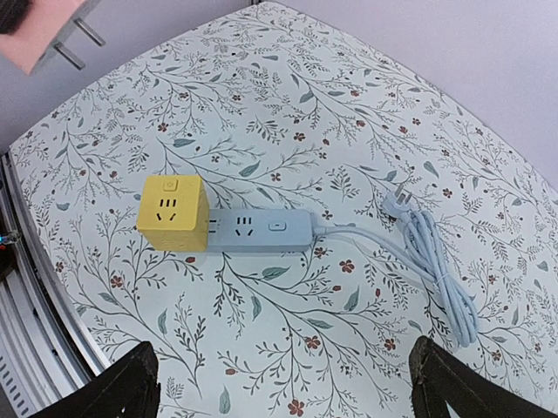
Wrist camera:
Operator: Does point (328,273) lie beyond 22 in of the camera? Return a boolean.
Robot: false
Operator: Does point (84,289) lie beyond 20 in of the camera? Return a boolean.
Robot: false
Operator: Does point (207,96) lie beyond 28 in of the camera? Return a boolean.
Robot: false
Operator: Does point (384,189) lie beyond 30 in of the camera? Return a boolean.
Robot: false
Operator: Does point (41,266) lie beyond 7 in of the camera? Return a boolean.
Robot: true
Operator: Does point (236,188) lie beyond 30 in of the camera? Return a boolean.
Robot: false
